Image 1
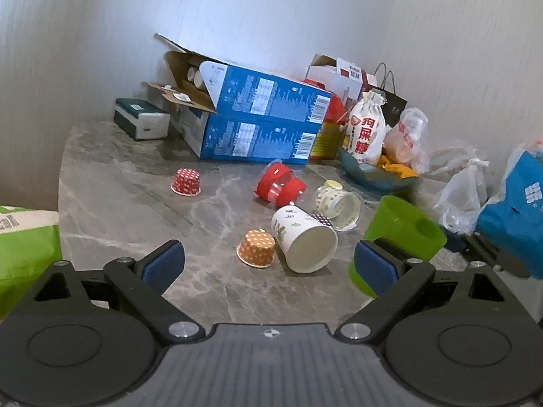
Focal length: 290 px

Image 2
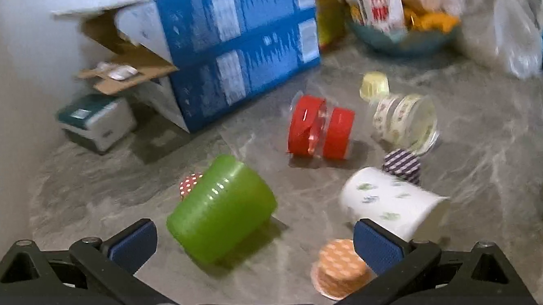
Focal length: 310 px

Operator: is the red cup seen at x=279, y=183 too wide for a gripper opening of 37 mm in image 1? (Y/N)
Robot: Y
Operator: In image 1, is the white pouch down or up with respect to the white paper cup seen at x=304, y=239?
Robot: Up
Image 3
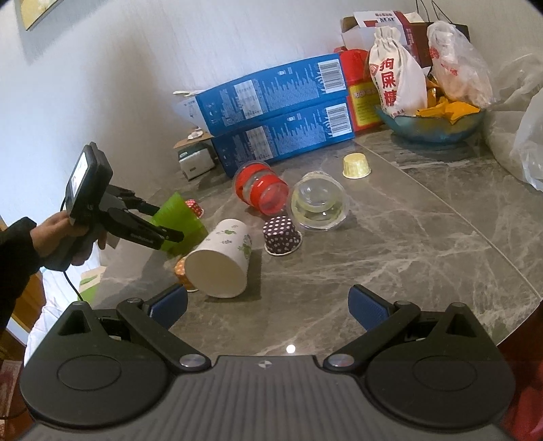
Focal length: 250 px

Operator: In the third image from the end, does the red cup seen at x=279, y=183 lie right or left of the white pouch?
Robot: Left
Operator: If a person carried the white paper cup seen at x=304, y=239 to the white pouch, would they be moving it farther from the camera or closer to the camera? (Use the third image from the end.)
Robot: Farther
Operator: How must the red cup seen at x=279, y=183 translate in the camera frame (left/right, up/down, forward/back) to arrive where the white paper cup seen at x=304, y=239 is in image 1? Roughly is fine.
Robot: 25 mm right, then 63 mm down, then 143 mm back
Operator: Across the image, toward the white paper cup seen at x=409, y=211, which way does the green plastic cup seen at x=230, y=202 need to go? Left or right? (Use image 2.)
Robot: Right
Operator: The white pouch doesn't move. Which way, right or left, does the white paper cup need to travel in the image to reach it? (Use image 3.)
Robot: Right
